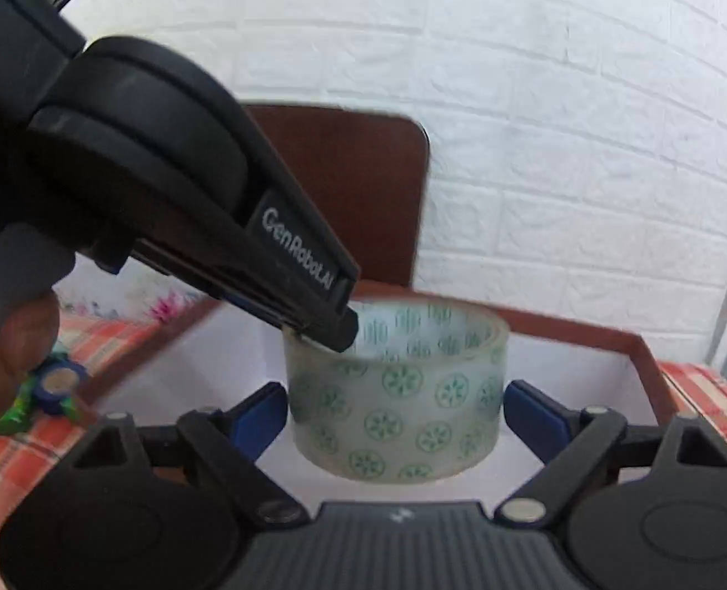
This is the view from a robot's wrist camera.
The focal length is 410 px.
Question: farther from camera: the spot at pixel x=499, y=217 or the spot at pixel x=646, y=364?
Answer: spot at pixel x=499, y=217

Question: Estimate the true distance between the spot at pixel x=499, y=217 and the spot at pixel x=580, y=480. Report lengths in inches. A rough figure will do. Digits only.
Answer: 15

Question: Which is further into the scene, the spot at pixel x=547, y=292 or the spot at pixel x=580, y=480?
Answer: spot at pixel x=547, y=292

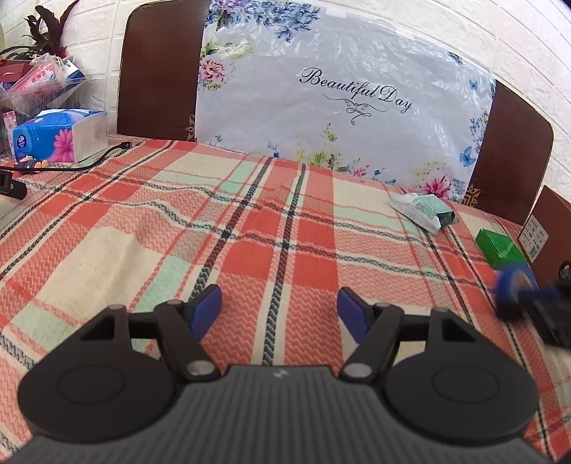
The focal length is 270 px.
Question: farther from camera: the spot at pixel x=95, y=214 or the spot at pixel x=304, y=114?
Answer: spot at pixel x=304, y=114

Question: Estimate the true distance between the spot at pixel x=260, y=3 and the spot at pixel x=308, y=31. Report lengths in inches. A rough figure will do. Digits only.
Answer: 3

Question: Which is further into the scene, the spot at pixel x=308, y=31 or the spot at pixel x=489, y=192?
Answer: spot at pixel x=489, y=192

